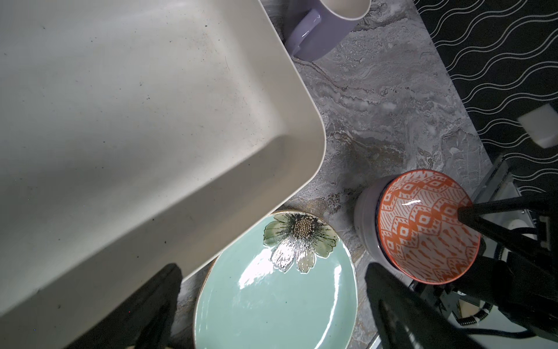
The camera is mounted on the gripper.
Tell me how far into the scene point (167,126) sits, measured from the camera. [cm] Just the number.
21.8
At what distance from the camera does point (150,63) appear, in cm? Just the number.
21.9
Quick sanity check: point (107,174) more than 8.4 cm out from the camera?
Yes
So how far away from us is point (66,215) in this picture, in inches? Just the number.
7.1
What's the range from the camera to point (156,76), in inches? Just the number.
8.6
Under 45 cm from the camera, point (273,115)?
Yes
